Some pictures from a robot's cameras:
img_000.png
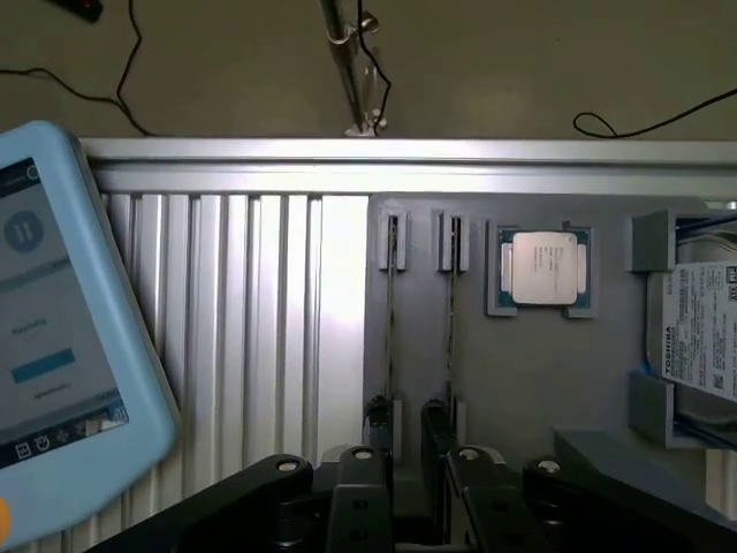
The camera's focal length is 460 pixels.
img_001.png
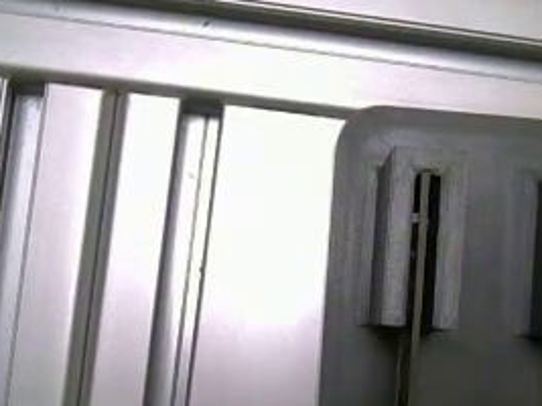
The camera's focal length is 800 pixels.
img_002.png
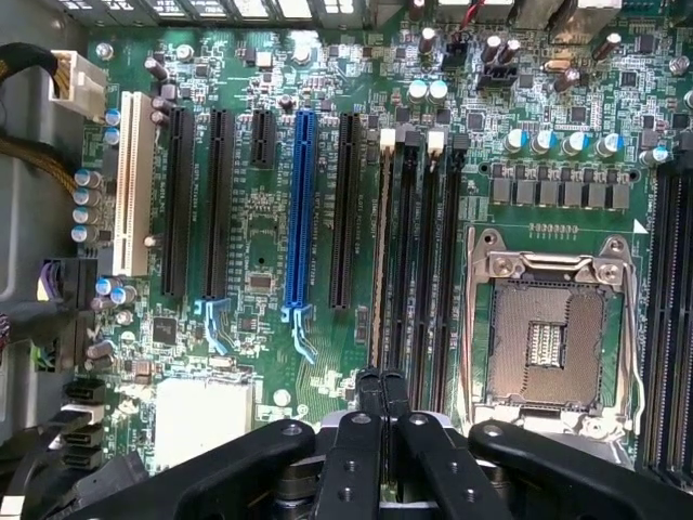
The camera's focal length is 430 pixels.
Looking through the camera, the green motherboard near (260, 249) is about 21 cm away.
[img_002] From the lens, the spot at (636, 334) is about 19 cm away.
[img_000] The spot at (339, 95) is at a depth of 113 cm.
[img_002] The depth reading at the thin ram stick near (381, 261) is 20 cm.
